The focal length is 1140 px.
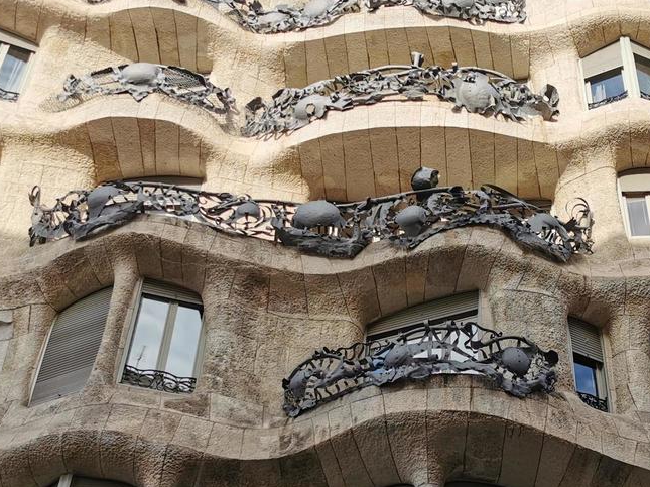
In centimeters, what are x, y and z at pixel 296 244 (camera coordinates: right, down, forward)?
(-36, 2, 1510)

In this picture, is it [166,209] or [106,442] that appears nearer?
[106,442]

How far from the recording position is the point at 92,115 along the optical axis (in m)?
17.2

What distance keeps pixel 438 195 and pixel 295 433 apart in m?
4.16

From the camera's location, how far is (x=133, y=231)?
1440 centimetres

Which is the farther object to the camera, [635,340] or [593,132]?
[593,132]

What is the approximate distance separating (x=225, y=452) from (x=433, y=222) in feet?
13.9

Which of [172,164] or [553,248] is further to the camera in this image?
[172,164]

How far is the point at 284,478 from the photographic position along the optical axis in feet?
41.3

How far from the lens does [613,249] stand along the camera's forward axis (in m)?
15.1

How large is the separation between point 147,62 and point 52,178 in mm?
3433

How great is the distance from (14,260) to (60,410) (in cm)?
320

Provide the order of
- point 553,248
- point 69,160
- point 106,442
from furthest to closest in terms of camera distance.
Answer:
point 69,160, point 553,248, point 106,442

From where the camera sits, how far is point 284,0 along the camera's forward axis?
2147cm

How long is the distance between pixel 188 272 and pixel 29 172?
12.0 feet

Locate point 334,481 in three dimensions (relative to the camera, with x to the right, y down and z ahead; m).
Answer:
(0.10, 2.64, 12.58)

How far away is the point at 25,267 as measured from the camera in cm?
1495

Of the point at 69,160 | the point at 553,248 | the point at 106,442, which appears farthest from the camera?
the point at 69,160

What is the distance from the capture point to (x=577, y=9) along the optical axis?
1902cm

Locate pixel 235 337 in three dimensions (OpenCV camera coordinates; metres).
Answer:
(-1.09, 1.16, 14.12)

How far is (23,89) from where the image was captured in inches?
728

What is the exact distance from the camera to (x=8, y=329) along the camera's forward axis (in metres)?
14.7

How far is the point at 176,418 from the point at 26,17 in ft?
29.8
